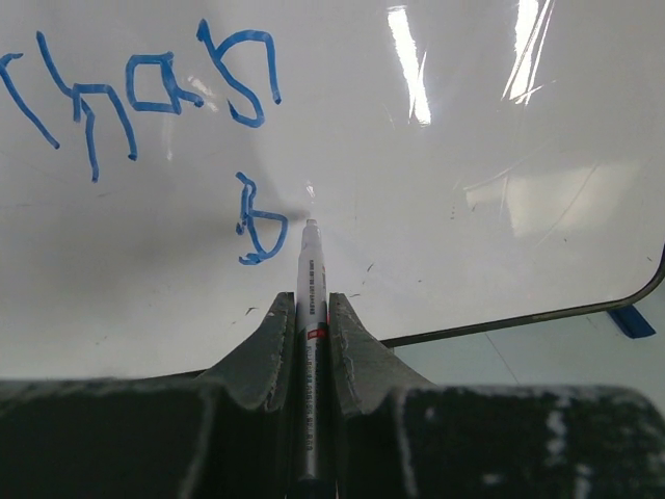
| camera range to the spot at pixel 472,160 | 8 inches |
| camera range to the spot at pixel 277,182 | 8 inches |
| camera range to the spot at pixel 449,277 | 9 inches |
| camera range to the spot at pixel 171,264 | 9 inches |
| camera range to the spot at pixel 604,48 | 8 inches |
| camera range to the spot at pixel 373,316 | 10 inches |
